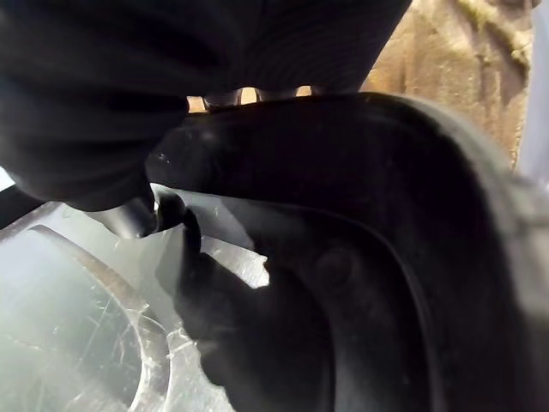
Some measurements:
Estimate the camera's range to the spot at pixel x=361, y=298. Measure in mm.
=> 132 millimeters
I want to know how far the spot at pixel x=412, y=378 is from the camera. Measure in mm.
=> 98 millimeters
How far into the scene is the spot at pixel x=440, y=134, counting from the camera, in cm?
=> 8.5 centimeters
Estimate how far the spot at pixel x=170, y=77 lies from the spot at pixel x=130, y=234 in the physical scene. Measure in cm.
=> 6.2 centimeters
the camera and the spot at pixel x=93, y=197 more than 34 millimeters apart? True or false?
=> true
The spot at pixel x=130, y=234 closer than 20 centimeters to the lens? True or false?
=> true
